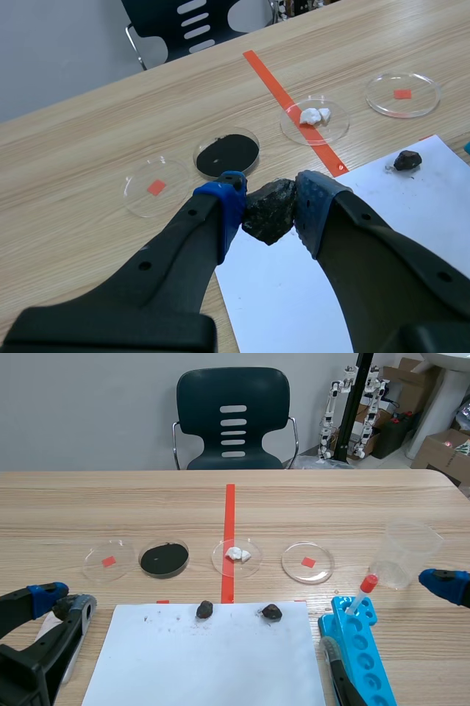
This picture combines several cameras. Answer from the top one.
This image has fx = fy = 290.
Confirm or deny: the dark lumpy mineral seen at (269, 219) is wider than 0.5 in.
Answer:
yes
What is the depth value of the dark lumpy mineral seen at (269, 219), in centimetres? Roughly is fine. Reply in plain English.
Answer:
The dark lumpy mineral seen at (269, 219) lies at roughly 14 cm from the camera.
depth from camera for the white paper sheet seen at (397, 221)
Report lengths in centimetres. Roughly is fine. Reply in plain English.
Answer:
Seen from the camera, the white paper sheet seen at (397, 221) lies at a depth of 29 cm.
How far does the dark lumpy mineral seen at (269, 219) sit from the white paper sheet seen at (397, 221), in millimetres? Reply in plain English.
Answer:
The straight-line distance between the white paper sheet seen at (397, 221) and the dark lumpy mineral seen at (269, 219) is 213 mm.
